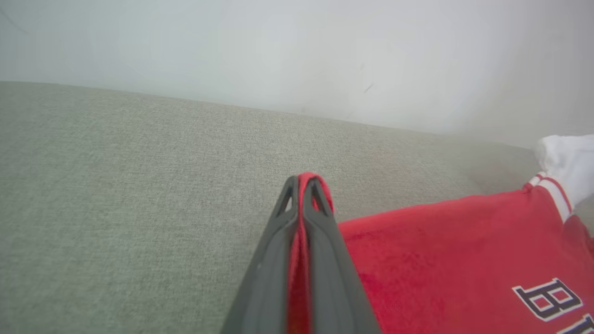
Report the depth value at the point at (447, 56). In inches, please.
16.3

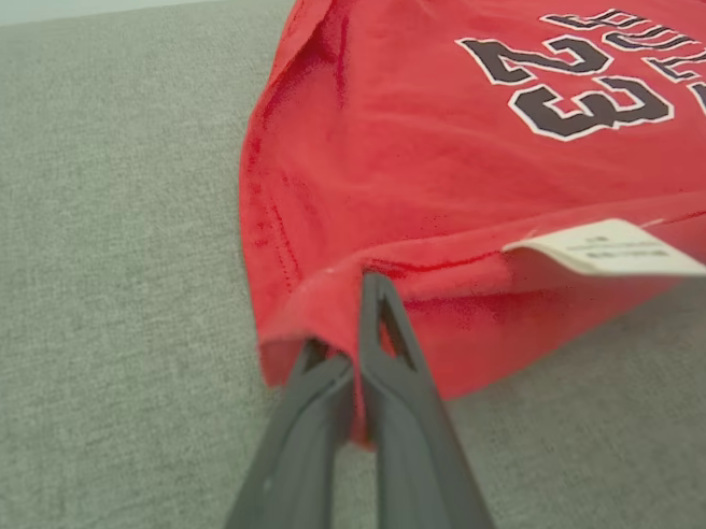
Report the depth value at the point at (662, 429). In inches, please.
5.9

